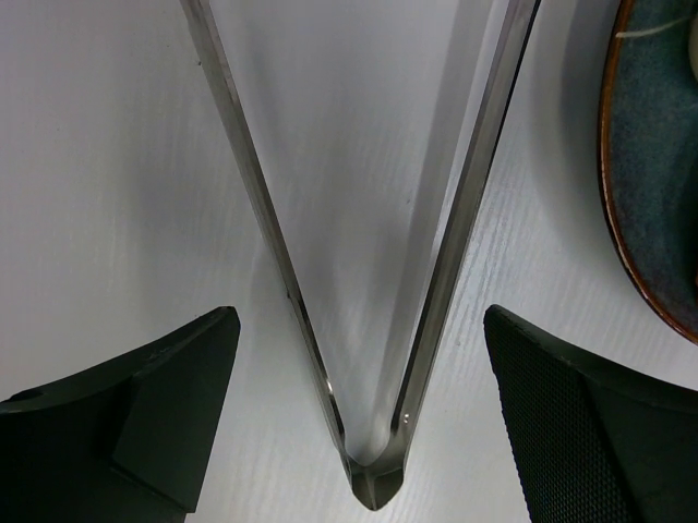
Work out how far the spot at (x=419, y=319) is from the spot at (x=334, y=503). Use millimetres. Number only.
100
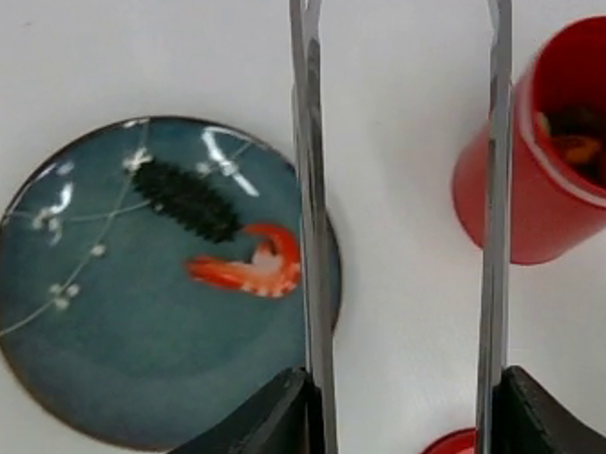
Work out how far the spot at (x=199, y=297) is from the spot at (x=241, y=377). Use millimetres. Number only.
59
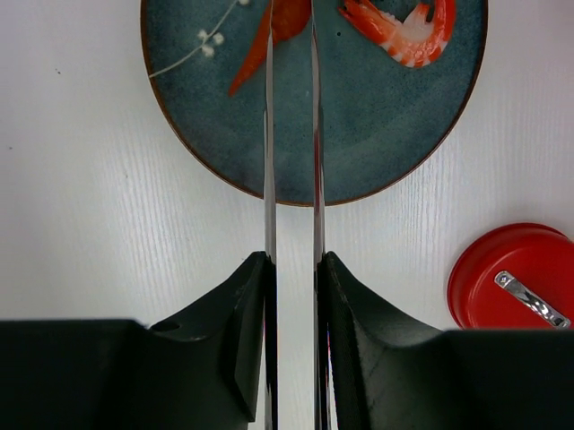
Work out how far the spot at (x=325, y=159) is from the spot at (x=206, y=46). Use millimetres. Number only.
109
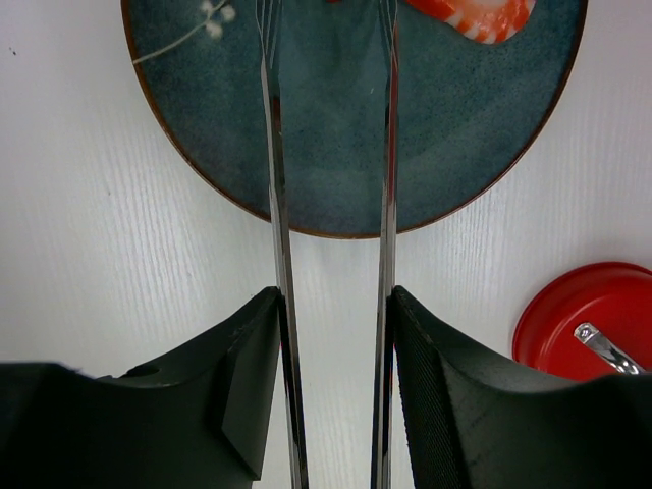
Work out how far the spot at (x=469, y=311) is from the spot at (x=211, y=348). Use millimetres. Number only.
207
